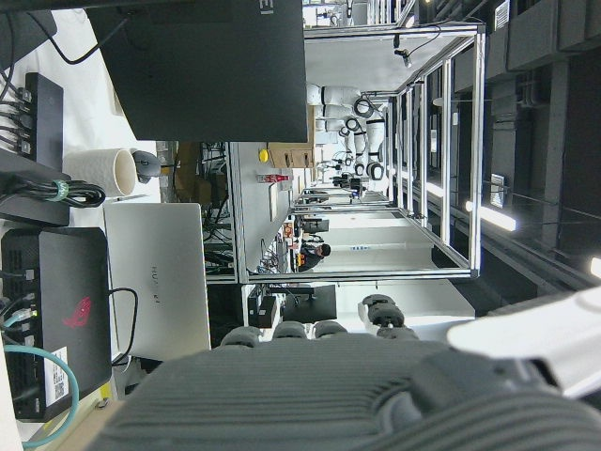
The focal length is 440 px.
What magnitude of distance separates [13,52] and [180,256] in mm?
412

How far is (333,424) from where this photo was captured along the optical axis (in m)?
0.080

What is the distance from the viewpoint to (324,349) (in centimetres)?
10.5

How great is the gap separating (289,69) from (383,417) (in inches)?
26.53

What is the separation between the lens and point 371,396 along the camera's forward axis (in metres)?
0.086

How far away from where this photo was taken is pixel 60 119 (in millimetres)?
687

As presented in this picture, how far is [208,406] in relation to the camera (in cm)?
9.0

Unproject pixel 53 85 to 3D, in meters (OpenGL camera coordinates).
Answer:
(-0.382, 0.221, -0.667)

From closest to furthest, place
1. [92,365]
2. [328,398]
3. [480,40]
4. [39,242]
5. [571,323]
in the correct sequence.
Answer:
[328,398] → [571,323] → [39,242] → [92,365] → [480,40]

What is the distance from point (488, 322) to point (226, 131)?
74.7 cm

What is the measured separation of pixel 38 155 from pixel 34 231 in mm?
116

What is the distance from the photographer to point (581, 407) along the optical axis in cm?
7.3

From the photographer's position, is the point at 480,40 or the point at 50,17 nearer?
the point at 50,17

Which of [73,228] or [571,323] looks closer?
[571,323]

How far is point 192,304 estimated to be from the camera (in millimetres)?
851

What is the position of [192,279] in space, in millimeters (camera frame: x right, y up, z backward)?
(-212, -98, -842)

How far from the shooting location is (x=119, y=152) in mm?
700

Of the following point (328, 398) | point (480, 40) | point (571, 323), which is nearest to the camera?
point (328, 398)

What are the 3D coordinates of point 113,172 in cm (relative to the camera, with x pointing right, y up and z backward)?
(-29.9, 8.9, -69.0)

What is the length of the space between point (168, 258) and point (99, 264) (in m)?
0.128

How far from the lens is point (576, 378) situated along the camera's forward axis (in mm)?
109

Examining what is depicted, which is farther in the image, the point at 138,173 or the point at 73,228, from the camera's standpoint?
the point at 138,173

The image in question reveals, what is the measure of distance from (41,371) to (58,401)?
0.057 metres
